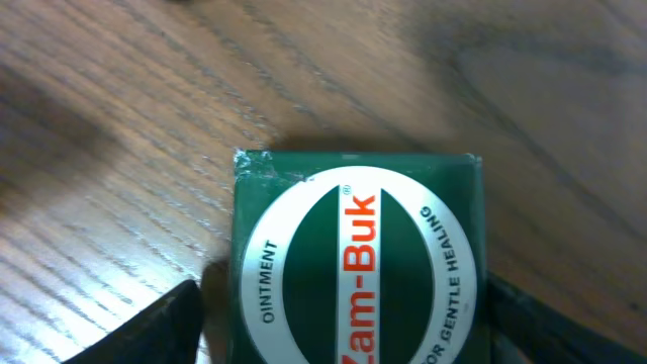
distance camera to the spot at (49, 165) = 100mm
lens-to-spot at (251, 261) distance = 78mm
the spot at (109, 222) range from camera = 100mm
